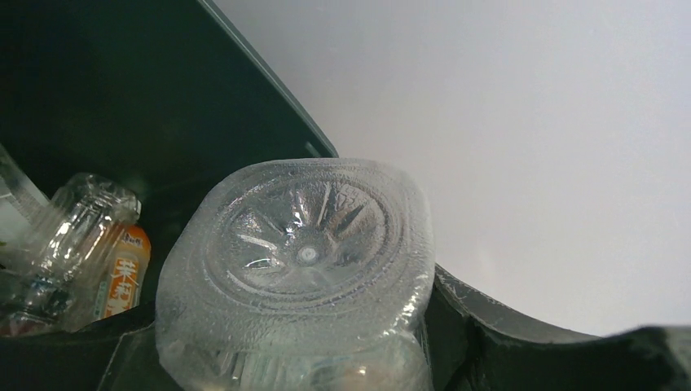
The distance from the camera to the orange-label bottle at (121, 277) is thirty-four centimetres.
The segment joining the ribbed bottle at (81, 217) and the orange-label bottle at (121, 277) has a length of seven centimetres.
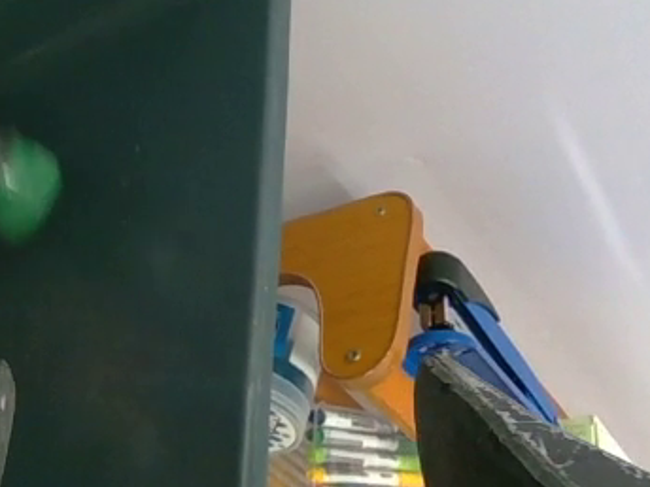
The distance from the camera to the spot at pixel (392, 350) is thirty-six centimetres.
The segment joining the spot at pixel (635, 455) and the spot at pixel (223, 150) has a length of fifty-four centimetres.
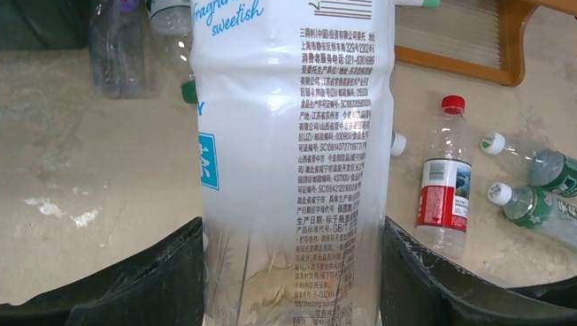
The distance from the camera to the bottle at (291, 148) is ten centimetres.
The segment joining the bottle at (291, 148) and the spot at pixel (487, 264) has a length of fifty-five centimetres.
